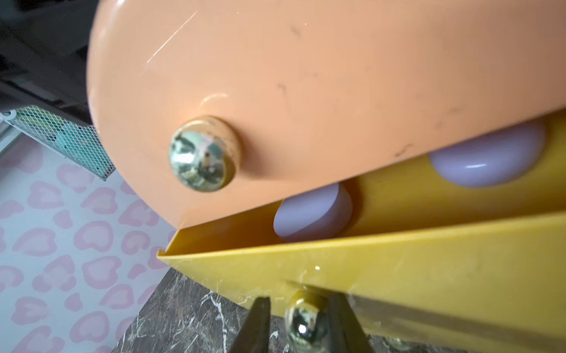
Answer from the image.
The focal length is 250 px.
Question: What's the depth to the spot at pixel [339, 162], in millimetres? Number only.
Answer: 65

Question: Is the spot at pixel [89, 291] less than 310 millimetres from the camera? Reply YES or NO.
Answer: NO

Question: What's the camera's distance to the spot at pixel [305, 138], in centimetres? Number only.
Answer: 6.3

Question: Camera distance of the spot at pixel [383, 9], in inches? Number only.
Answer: 1.7

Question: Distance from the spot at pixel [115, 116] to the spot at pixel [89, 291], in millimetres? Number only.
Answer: 687

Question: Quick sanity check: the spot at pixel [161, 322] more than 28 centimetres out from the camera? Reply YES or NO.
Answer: YES

